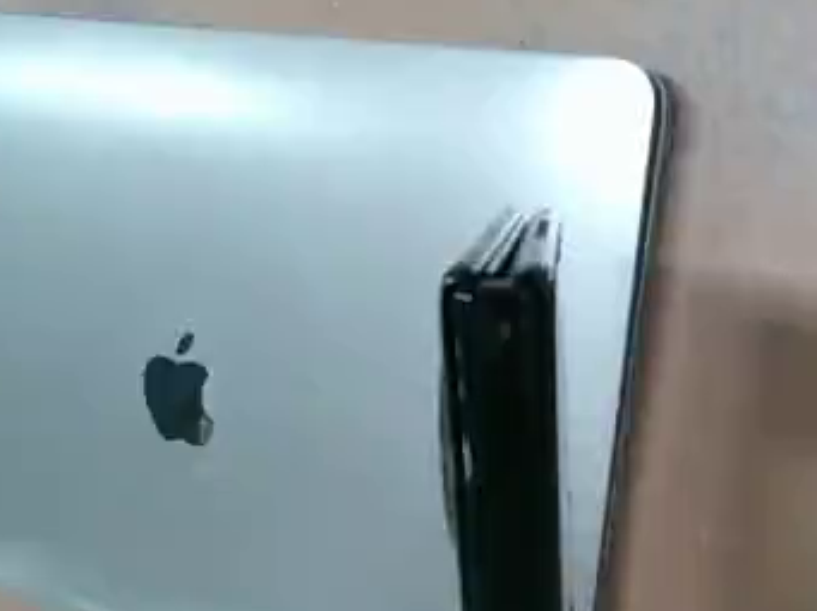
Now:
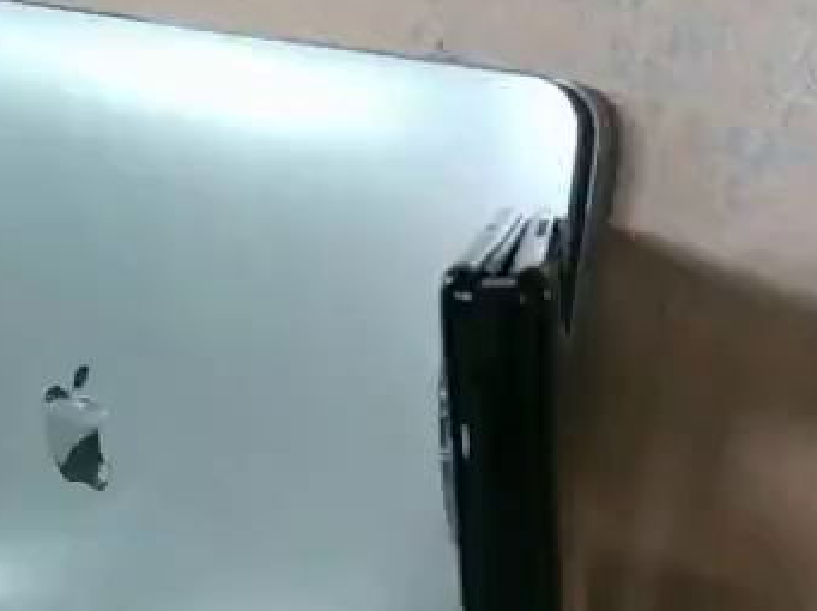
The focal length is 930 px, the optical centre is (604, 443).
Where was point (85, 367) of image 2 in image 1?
[190, 335]
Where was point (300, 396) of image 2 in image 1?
[404, 336]
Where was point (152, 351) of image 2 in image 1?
[257, 312]
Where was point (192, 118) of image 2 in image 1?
[302, 108]
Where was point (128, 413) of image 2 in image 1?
[231, 371]
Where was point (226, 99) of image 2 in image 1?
[335, 91]
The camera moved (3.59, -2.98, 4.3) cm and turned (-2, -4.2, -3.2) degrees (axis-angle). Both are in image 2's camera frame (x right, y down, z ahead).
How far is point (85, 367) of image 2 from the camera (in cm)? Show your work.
In image 1: (190, 335)
Lens distortion: small
With the camera's turn undone = (190, 335) rotated by (2, 4.2, 3.2) degrees = (275, 285)
Shift in x = 275 - 85 = 190 px
Pixels from centre = 275 - 604 = -329 px
Depth = (focal length * move right - pixels from centre * move ahead) / shift = (930 * 3.59 - (-329) * 4.3) / 190 = (3338.7 - (-1414.7)) / 190 = 4753.4 / 190 = 25.0 cm
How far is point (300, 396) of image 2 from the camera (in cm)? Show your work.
In image 1: (404, 336)
Lens distortion: small
With the camera's turn undone = (404, 336) rotated by (2, 4.2, 3.2) degrees = (481, 295)
Shift in x = 481 - 300 = 181 px
Pixels from centre = 481 - 604 = -123 px
Depth = (focal length * move right - pixels from centre * move ahead) / shift = (930 * 3.59 - (-123) * 4.3) / 181 = (3338.7 - (-528.9)) / 181 = 3867.6 / 181 = 21.4 cm
